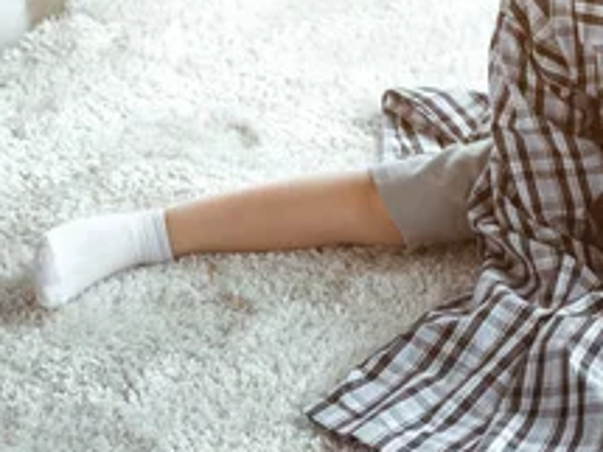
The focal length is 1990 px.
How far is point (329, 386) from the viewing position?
6.10 feet

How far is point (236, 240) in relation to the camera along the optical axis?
2.05 metres

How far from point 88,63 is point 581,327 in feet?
2.81

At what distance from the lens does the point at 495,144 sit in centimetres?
195

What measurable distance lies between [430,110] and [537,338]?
454mm

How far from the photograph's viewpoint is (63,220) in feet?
7.01

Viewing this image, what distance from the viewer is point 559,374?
1.77 m

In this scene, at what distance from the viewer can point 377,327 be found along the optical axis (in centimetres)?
194

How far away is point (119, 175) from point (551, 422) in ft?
2.15

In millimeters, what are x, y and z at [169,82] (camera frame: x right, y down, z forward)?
(-157, -171, 2379)

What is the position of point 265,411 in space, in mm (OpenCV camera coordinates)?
(-33, 168, 1829)

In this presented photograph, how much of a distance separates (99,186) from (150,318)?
27 centimetres

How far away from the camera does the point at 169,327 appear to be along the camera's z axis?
195cm

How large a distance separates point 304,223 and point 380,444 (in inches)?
13.8

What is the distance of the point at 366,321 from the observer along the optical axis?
1.95 meters

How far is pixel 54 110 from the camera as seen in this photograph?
234cm

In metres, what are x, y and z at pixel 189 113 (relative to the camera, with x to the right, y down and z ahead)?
(-0.13, -0.13, 2.32)

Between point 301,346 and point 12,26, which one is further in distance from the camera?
point 12,26

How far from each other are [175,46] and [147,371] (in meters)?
0.67
